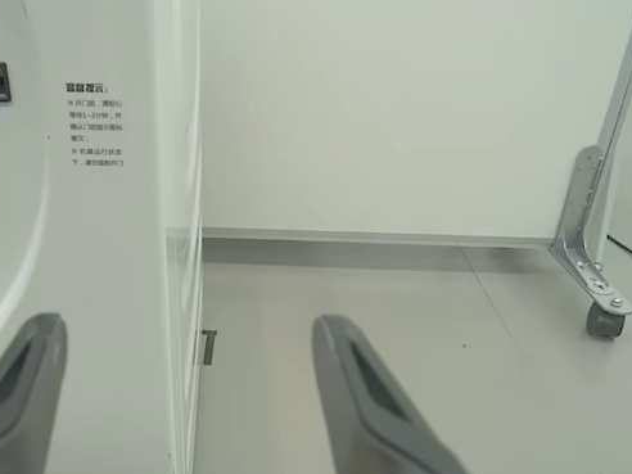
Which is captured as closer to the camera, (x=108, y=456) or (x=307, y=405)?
(x=108, y=456)

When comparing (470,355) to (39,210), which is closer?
(39,210)

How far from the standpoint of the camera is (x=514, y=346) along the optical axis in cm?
94.0

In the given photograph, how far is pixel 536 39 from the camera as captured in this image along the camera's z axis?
35.42 inches

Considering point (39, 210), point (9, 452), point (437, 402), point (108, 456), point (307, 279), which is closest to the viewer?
point (9, 452)

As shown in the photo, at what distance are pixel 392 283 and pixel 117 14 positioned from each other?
816 millimetres

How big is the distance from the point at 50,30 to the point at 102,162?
67 mm

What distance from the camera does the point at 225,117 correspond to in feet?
2.989

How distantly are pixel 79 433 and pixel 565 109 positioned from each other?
80.1cm

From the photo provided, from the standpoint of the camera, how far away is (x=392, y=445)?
3.00 inches

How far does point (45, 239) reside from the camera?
1.062 ft

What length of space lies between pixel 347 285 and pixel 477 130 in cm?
28.7

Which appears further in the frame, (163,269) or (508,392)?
(508,392)

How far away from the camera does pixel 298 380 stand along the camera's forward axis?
80.7cm

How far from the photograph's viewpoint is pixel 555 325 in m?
0.993

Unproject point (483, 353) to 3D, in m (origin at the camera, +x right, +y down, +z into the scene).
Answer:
(0.218, 0.158, 0.914)

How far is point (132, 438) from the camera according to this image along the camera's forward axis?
0.402 m

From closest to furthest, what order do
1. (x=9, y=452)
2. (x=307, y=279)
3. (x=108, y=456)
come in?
(x=9, y=452), (x=108, y=456), (x=307, y=279)

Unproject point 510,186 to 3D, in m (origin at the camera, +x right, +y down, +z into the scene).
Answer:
(0.275, -0.071, 1.020)

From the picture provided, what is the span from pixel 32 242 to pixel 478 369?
0.675 metres

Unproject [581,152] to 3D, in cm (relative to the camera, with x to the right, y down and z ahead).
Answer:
(36.1, -11.6, 99.9)

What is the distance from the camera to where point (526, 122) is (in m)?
0.965

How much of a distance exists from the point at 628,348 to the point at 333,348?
976mm
